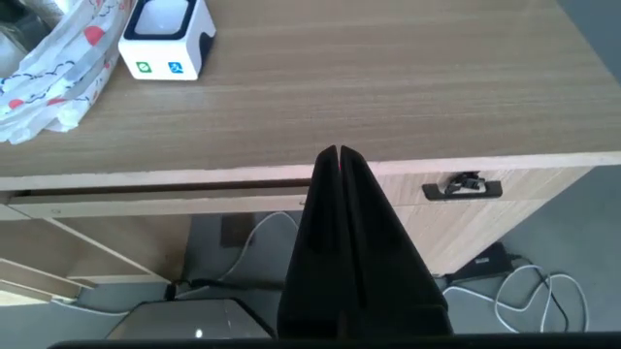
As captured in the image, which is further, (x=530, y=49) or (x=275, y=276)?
(x=275, y=276)

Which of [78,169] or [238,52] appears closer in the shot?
[78,169]

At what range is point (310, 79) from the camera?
0.440m

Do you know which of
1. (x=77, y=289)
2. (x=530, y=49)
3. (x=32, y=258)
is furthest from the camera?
(x=77, y=289)

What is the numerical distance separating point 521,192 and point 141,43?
592 millimetres

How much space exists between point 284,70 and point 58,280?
97.8cm

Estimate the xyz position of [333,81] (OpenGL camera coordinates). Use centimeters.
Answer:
(3.3, 12.8, -43.7)

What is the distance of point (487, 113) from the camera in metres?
0.403

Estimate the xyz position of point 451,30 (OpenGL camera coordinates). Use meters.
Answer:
(0.223, 0.226, -0.490)

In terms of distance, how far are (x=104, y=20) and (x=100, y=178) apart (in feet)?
0.703

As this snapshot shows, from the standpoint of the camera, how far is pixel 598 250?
1.070 metres

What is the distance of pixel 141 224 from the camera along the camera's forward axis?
0.829 m

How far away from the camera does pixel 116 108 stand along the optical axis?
0.422 meters

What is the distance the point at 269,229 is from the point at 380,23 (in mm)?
749

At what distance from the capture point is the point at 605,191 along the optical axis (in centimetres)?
118.0

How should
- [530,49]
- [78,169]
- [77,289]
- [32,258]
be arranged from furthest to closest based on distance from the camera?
1. [77,289]
2. [32,258]
3. [530,49]
4. [78,169]

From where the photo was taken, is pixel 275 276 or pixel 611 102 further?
pixel 275 276

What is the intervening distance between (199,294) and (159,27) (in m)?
0.809

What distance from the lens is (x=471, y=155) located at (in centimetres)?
37.5

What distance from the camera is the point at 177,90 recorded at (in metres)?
0.436

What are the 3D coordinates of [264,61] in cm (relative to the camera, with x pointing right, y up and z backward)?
(-6.6, 16.6, -46.2)

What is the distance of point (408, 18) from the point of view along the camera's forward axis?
1.671ft

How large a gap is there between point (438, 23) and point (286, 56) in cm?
25.1
